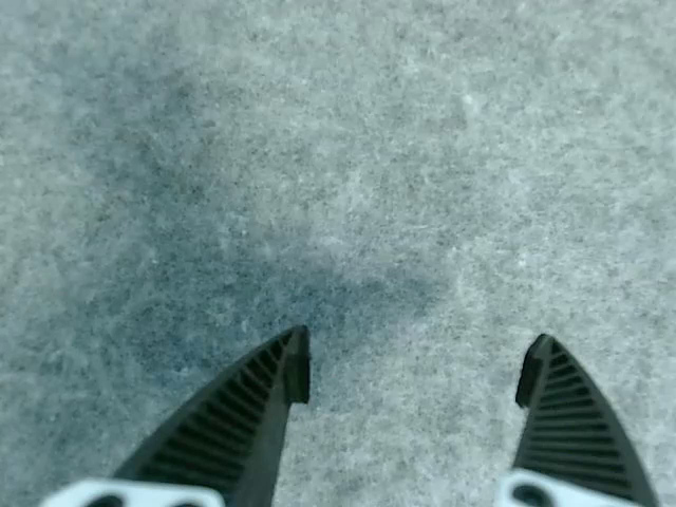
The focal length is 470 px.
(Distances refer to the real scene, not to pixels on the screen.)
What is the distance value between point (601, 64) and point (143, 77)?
0.171 meters

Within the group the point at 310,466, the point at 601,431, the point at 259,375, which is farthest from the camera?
the point at 310,466

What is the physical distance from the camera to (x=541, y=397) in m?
0.099

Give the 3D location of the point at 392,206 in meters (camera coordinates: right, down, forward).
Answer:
(0.015, -0.017, 0.166)

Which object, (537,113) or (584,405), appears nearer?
(584,405)

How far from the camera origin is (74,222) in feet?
0.539

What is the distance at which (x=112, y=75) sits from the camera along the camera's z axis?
17.6 cm

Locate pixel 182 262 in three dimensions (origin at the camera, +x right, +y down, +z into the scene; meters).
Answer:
(-0.057, 0.003, 0.161)

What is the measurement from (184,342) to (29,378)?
51mm

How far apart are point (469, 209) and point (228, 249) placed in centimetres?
8.4

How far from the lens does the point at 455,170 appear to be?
0.170 meters

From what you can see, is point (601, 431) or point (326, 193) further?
point (326, 193)

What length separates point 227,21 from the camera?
7.13 inches

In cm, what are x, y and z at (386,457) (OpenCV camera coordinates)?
(1.1, 6.3, 14.8)

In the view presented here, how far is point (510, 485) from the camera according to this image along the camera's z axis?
0.073 m

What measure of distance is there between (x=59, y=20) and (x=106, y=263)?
0.322 ft

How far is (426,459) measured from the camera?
0.148 m

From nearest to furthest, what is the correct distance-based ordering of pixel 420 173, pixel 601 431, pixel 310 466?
pixel 601 431, pixel 310 466, pixel 420 173

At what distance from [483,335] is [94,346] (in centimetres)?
12.7

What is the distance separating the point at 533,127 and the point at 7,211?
0.619 ft

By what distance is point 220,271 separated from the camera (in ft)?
0.527

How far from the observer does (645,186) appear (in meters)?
0.170

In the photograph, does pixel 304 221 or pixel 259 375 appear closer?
pixel 259 375
